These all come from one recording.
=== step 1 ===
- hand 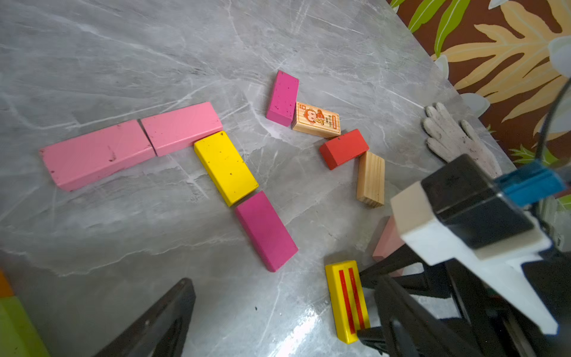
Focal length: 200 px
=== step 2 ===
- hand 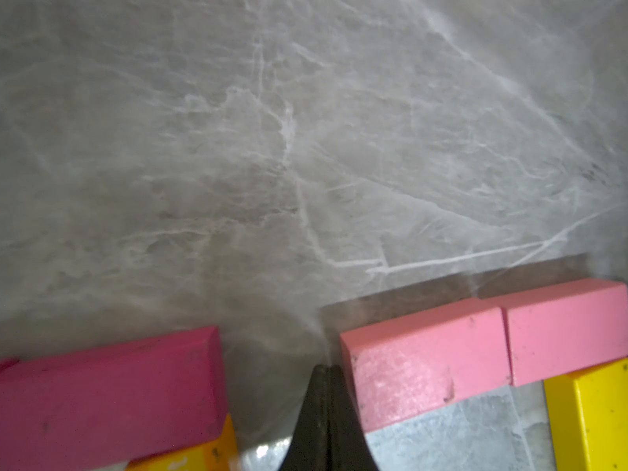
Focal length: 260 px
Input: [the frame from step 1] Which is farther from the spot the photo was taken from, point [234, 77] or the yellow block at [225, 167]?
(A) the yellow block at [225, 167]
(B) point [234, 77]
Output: (B)
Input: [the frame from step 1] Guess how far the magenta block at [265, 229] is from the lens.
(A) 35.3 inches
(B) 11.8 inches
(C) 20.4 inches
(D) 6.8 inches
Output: (D)
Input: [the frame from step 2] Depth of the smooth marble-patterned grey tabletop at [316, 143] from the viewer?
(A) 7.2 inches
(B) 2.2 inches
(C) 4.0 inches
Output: (C)
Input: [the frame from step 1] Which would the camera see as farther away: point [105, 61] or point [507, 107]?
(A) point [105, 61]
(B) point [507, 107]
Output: (B)
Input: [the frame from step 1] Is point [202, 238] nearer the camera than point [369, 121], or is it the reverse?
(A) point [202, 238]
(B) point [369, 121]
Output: (A)
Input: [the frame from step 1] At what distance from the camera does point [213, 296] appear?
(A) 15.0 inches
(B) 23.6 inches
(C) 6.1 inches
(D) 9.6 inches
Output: (C)
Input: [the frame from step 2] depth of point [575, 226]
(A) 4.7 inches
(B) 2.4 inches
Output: (A)
